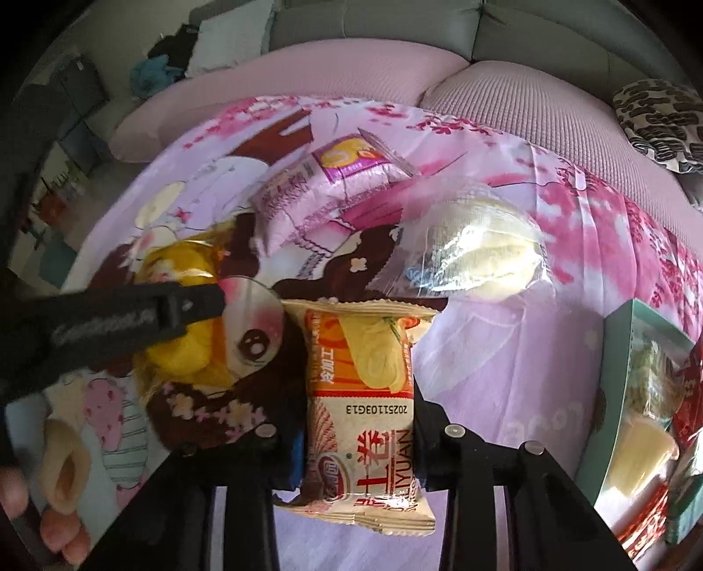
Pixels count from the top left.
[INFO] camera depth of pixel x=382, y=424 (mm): 82
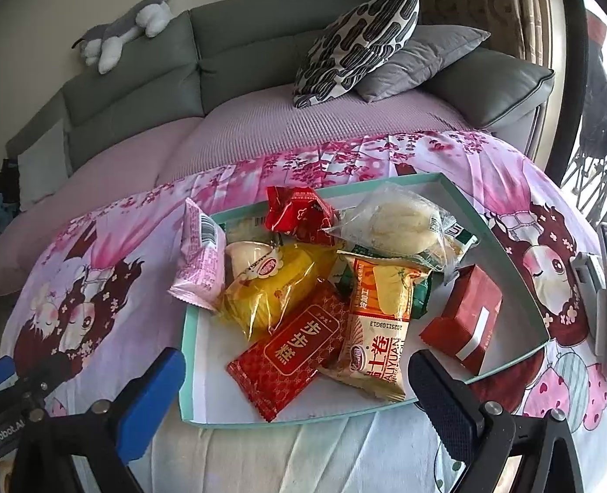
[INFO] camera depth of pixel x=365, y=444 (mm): 145
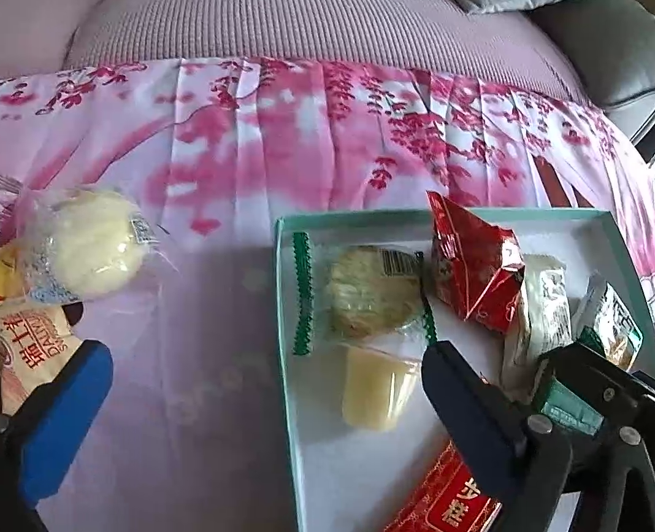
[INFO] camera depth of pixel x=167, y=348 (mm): 179
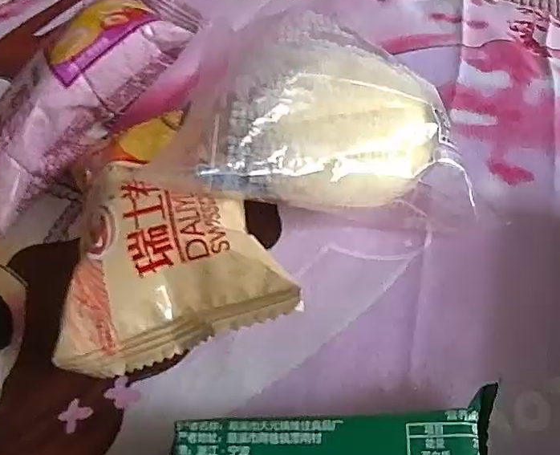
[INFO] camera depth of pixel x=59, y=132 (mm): 156
